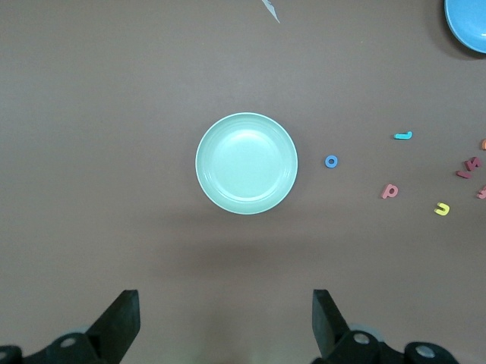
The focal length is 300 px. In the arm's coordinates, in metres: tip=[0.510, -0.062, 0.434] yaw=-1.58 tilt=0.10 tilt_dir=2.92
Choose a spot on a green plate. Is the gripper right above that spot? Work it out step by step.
Green plate: pixel (247, 155)
Going straight down, the gripper lands at: (244, 176)
Gap right in the image ≈ 0.006 m
Gap up in the image ≈ 0.043 m
Image right, in the arm's axes = (cos(yaw), sin(yaw)) = (cos(-1.58), sin(-1.58)) = (-0.009, -1.000)
Image up, in the arm's axes = (-sin(yaw), cos(yaw)) = (1.000, -0.009)
Move = gap right · image right + gap up · image up = 0.006 · (-0.009, -1.000) + 0.043 · (1.000, -0.009) = (0.043, -0.006) m
Target = tip + move = (0.510, -0.062) + (0.043, -0.006) = (0.553, -0.068) m
Distance to move = √(0.043² + (-0.006)²) = 0.043 m
Lined up (within 0.02 m)? 0.043 ≥ 0.02, so no
